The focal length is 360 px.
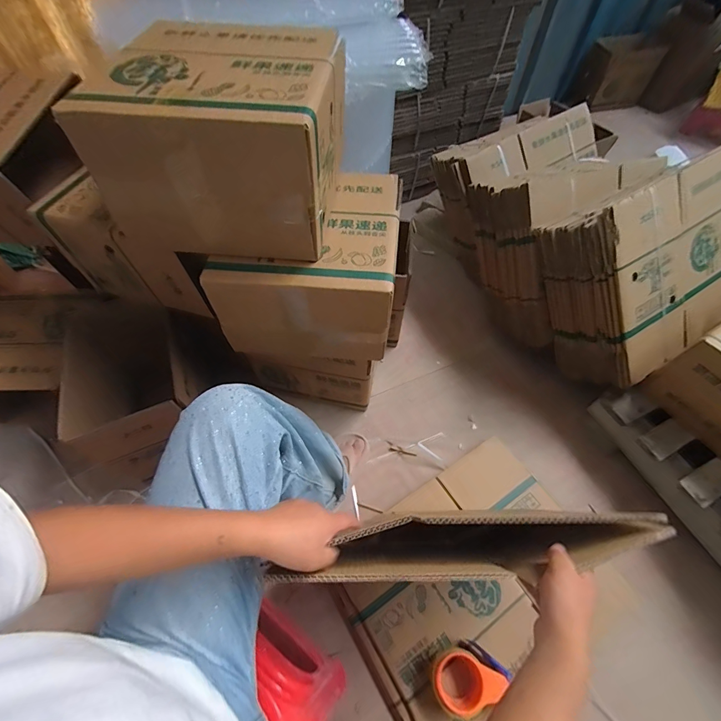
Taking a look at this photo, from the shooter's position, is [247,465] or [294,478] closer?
[247,465]

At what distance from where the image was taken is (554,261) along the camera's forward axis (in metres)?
0.843

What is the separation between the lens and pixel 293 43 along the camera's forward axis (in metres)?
0.536

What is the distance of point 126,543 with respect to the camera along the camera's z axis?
0.323 metres

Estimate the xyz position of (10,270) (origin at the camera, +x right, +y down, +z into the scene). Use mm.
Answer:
(-1153, -295, 1192)

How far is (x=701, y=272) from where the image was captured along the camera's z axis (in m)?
0.798

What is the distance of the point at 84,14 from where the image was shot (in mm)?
938

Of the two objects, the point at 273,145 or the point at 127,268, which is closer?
the point at 273,145

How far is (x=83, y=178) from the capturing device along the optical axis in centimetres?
66.6

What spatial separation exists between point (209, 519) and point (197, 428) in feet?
0.449

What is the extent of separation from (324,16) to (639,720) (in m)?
1.499

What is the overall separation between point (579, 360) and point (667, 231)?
0.314 m

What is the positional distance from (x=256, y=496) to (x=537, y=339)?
2.644ft

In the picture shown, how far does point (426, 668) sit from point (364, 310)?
652 mm

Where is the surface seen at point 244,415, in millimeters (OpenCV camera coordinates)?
(-156, 74, 488)

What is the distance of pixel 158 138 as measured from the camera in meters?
0.435

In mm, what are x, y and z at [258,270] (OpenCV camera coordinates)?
(-157, -138, 558)

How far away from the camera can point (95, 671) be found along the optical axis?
8.54 inches

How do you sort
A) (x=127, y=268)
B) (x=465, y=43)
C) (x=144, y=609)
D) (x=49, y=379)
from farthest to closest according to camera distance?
(x=465, y=43) > (x=49, y=379) > (x=127, y=268) > (x=144, y=609)

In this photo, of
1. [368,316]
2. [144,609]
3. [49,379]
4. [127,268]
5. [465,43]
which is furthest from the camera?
[465,43]

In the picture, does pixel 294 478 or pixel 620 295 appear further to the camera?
pixel 620 295

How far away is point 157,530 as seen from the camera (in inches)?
13.25

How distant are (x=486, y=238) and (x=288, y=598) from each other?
98.3cm
